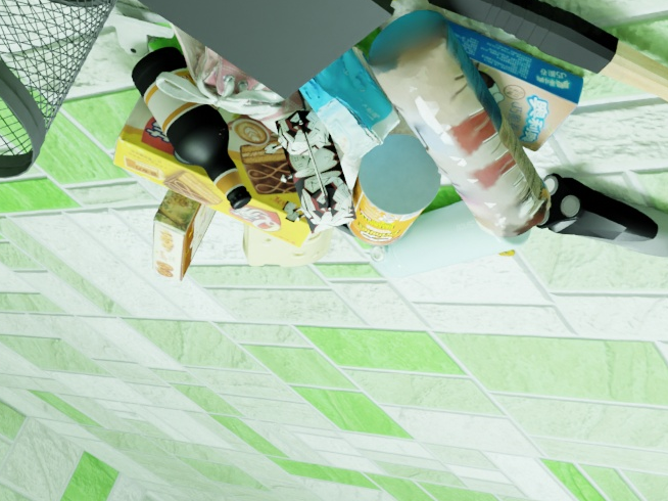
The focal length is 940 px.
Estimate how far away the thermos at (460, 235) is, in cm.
104.8
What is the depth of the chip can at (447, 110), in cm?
80.6
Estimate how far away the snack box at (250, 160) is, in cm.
102.4
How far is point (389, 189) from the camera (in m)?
0.907
